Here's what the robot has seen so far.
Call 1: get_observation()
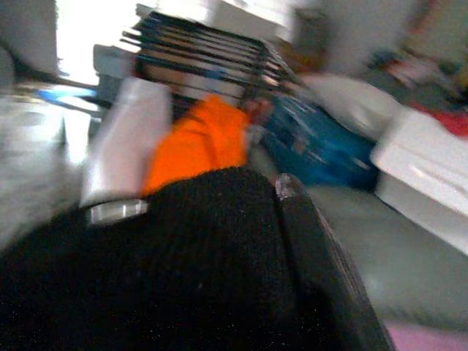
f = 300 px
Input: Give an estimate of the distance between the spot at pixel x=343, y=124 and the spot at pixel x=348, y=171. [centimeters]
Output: Approximately 19.4 cm.
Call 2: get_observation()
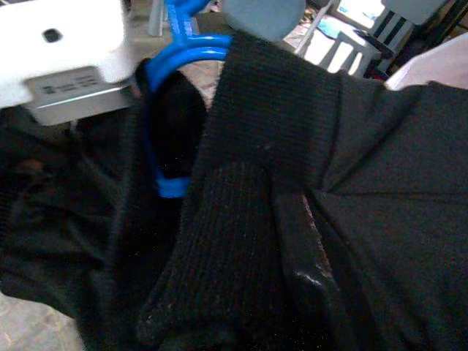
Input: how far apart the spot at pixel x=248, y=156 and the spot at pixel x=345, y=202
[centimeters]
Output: 3.7 cm
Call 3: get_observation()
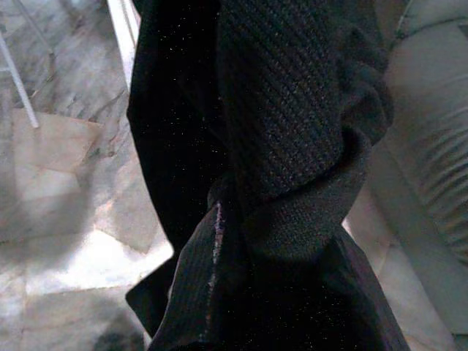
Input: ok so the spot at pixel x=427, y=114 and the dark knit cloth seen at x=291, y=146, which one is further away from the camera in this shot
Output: That would be the spot at pixel x=427, y=114.
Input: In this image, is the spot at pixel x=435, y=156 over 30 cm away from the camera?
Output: yep
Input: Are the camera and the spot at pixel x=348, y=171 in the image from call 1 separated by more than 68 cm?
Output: yep
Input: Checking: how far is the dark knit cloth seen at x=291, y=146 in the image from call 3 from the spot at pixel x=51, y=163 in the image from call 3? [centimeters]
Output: ~100.3 cm
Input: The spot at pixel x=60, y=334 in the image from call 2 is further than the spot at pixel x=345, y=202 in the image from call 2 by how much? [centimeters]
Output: Approximately 60.3 cm.
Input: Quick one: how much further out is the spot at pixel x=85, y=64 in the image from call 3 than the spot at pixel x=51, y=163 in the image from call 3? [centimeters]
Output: 24.5 cm more distance.
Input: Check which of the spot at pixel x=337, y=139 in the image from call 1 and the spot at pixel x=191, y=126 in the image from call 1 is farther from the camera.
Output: The spot at pixel x=337, y=139 in the image from call 1 is the farther one.
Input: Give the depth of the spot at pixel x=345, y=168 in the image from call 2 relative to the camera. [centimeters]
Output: Somewhere near 10.2 cm.
